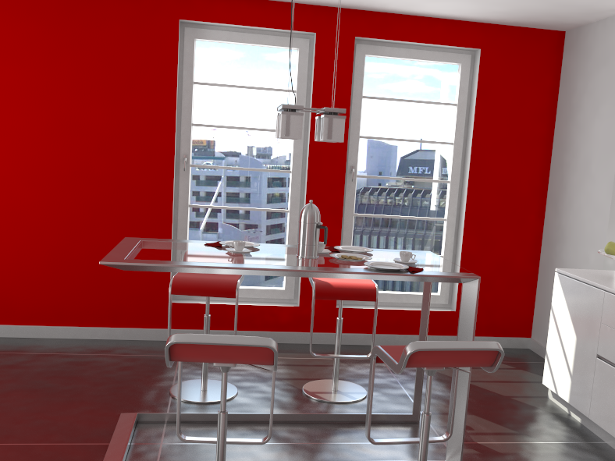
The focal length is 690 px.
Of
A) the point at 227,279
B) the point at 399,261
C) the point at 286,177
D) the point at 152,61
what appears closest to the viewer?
the point at 399,261

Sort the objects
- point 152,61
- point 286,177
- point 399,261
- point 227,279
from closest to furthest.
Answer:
point 399,261 < point 227,279 < point 152,61 < point 286,177

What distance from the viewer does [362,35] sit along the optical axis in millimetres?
5282

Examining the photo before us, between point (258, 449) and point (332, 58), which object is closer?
point (258, 449)

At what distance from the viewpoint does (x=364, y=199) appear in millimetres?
5566

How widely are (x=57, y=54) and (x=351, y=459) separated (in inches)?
138

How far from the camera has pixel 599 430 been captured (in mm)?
3905

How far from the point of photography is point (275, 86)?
5375 mm

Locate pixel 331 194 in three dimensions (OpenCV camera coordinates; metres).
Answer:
(0.19, -0.28, 5.40)

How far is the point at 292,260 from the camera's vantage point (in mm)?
3305

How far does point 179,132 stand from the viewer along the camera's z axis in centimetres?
533

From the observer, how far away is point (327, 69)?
5281 millimetres

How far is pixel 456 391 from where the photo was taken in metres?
3.00

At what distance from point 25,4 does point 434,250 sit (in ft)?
11.7

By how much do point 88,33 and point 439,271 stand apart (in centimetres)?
324

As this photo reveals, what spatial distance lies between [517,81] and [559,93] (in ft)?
1.22

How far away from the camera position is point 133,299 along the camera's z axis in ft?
17.4

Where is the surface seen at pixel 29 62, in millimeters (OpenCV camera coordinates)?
(-1966, -1185, 5028)

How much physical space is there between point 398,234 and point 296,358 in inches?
52.8

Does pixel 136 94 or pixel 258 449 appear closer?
pixel 258 449

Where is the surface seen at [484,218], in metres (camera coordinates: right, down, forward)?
(1.44, -0.10, 5.58)

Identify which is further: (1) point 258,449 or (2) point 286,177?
(2) point 286,177

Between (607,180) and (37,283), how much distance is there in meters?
4.18
